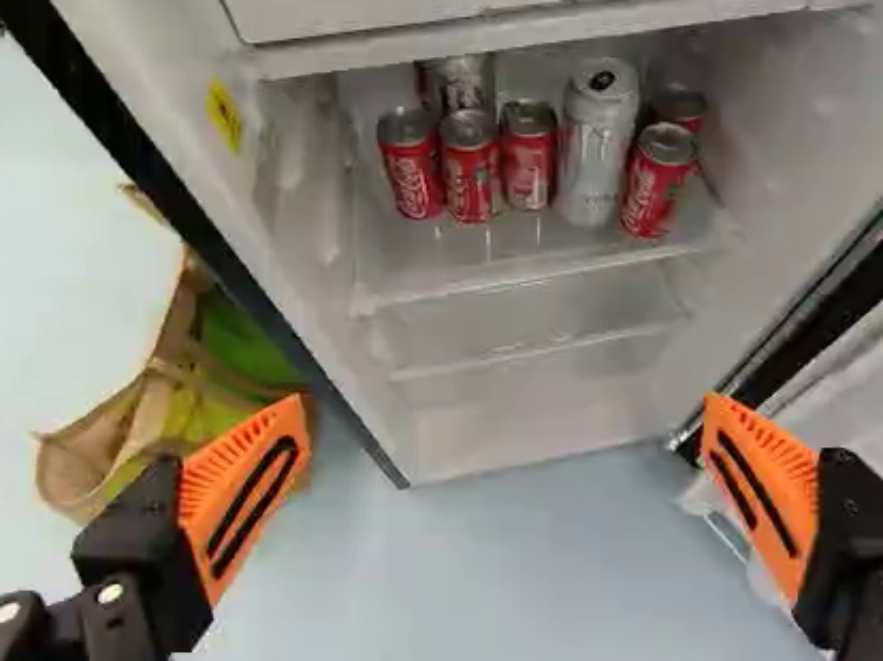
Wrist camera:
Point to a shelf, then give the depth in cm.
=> <512, 259>, 49.2 cm
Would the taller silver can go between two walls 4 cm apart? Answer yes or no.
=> no
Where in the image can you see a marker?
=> This image doesn't seem to have a marker in it.
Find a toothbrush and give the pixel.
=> I don't see a toothbrush.
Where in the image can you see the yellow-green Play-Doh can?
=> The camera can't see the yellow-green Play-Doh can from here.
